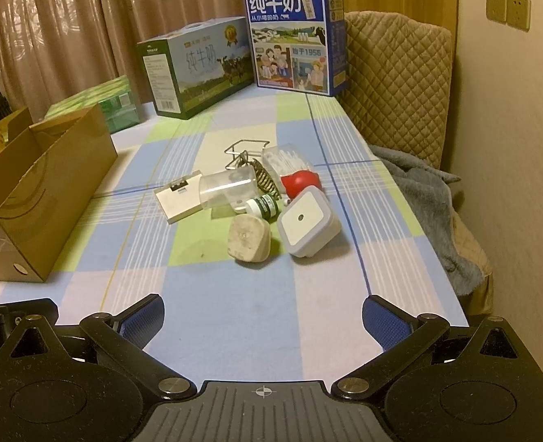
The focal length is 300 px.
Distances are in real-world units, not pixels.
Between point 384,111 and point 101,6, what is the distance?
1512 millimetres

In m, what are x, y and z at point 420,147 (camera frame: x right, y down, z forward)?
(0.474, -0.235, 0.874)

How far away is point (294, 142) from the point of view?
0.540 meters

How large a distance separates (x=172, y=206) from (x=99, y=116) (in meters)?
0.272

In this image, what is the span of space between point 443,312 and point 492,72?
2.484 ft

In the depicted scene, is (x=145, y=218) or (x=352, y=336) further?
(x=145, y=218)

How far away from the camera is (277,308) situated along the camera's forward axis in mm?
298

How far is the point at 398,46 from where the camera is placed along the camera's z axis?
694 millimetres

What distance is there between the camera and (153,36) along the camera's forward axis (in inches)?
53.06

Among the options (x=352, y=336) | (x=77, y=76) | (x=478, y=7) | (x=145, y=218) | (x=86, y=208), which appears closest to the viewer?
(x=352, y=336)

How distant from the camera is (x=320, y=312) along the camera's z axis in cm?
28.9

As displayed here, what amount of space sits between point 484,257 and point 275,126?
642 millimetres

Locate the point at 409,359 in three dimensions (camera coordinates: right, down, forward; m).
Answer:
(0.034, 0.034, 0.064)

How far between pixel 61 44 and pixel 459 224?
82.84 inches

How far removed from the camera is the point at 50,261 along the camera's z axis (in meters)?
0.360

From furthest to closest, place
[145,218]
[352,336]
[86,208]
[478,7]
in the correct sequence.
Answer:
[478,7], [86,208], [145,218], [352,336]

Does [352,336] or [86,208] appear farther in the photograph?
[86,208]

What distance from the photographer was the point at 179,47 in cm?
57.4

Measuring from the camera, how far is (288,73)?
70.6 centimetres

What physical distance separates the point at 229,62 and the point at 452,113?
0.744 metres

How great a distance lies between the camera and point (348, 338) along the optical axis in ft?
0.866

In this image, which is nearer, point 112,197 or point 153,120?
point 112,197

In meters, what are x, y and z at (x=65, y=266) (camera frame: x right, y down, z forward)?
(-0.297, 0.065, 0.366)
